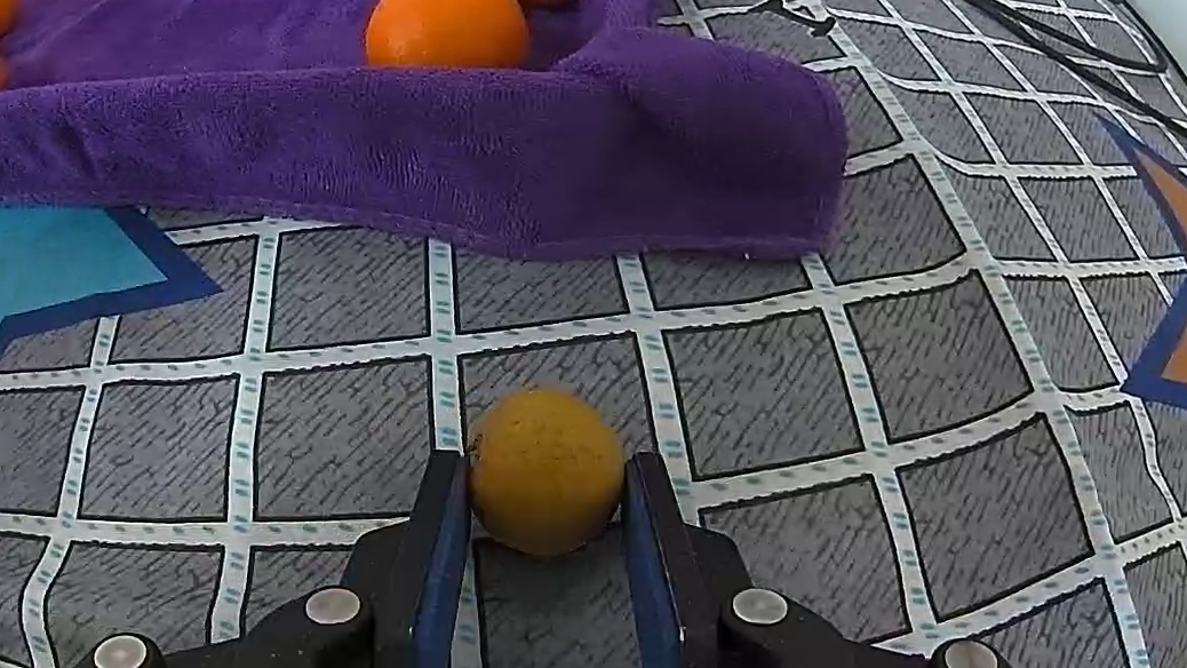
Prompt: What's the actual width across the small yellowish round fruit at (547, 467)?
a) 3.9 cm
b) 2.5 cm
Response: b

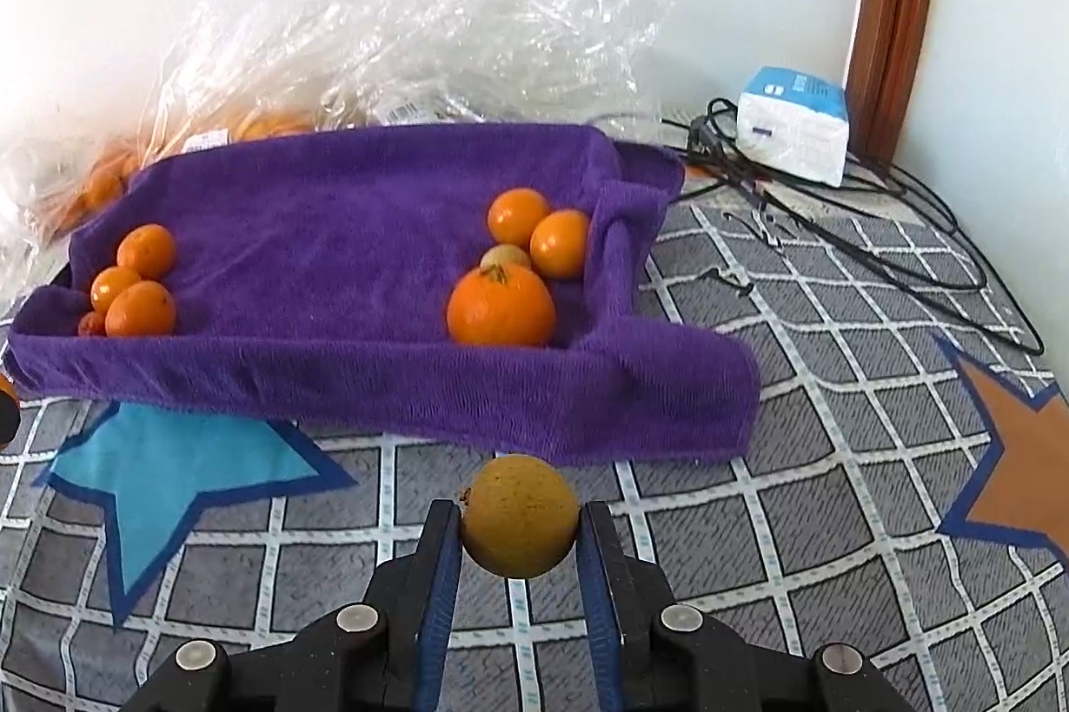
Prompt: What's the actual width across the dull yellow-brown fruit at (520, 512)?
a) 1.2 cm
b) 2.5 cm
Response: b

